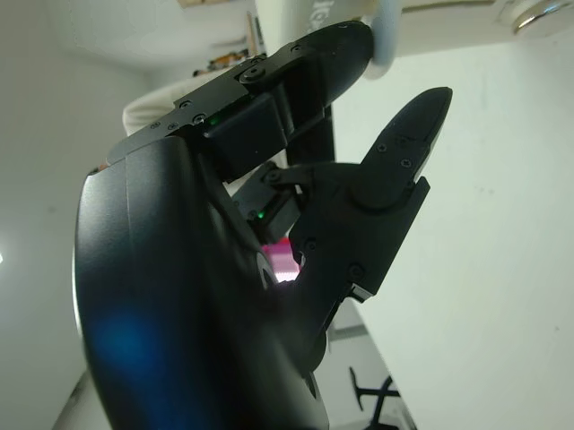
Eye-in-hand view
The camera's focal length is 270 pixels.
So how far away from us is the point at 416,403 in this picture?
That's 471 mm.
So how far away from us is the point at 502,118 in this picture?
That's 189 mm.
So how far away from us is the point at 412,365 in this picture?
That's 457 mm.
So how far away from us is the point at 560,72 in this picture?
That's 140 mm.
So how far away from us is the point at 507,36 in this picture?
That's 125 mm.
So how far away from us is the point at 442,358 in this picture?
That's 350 mm.
